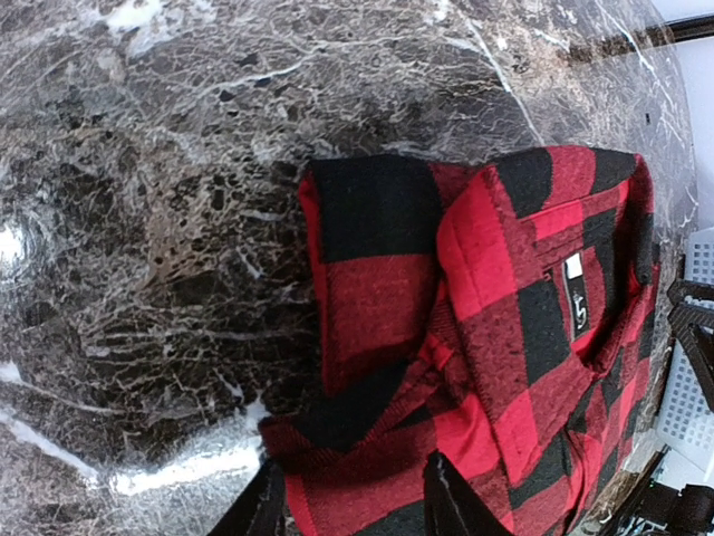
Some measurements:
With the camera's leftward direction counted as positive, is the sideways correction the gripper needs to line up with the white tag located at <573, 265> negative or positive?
Negative

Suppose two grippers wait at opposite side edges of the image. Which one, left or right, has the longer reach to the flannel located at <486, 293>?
Left

